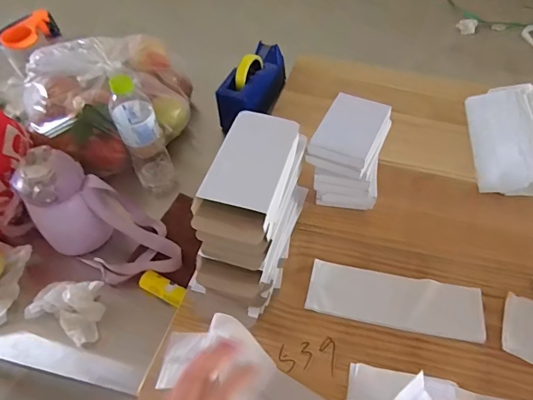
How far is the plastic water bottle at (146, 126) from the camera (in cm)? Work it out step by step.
Opposite edges: (114, 74), (166, 192)
True size ≈ 22.4 cm
Size in pixels = √((166 - 114)² + (192 - 74)²) = 129 px
Focal length ≈ 420 px
Depth = focal length · true size / size in pixels = 420 · 22.4 / 129 = 72.9 cm
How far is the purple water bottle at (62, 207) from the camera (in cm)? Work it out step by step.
Opposite edges: (16, 169), (110, 237)
True size ≈ 18.4 cm
Size in pixels = √((110 - 16)² + (237 - 169)²) = 116 px
Depth = focal length · true size / size in pixels = 420 · 18.4 / 116 = 66.6 cm
